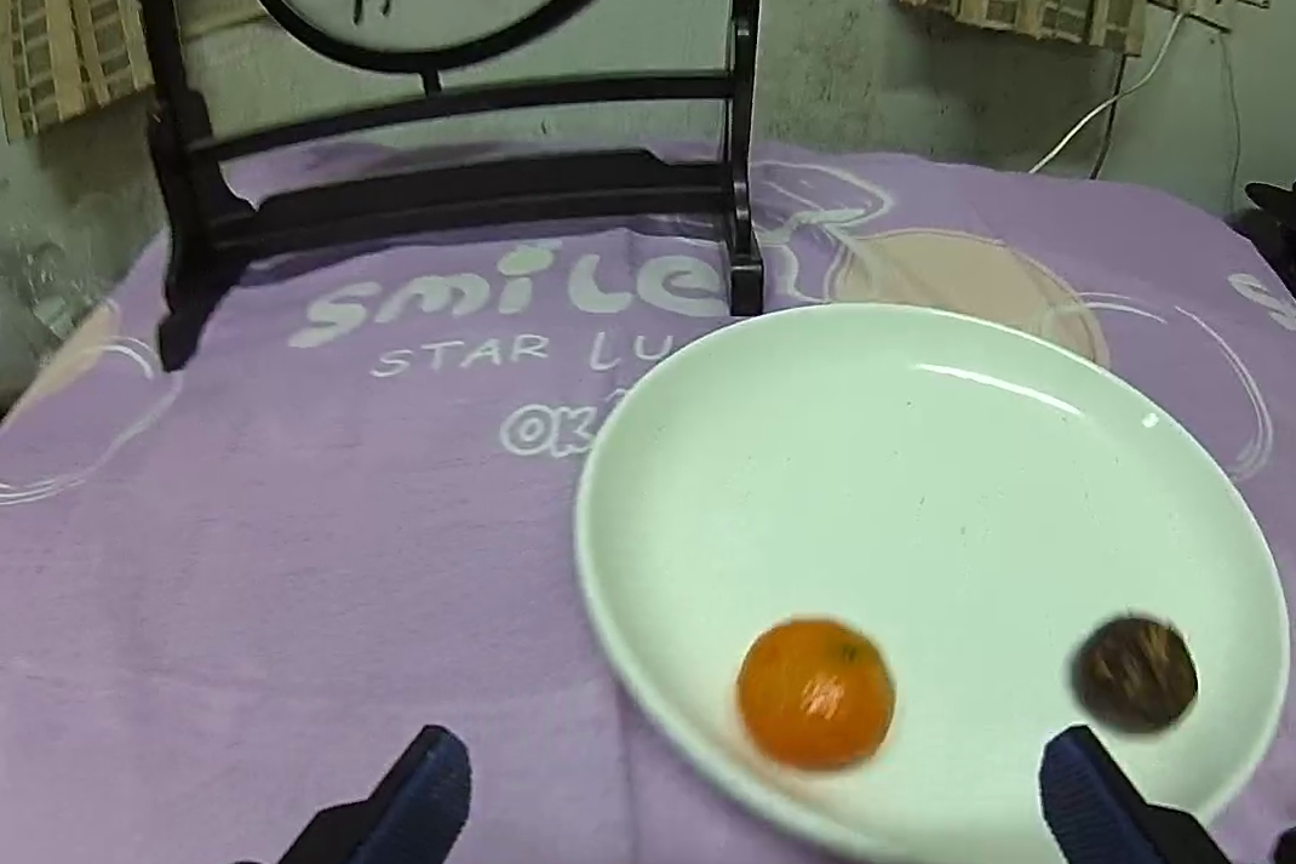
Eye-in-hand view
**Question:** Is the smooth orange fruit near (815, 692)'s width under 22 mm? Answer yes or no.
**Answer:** no

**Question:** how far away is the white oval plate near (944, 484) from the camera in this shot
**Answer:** 291 mm

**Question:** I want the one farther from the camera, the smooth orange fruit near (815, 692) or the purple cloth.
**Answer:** the purple cloth

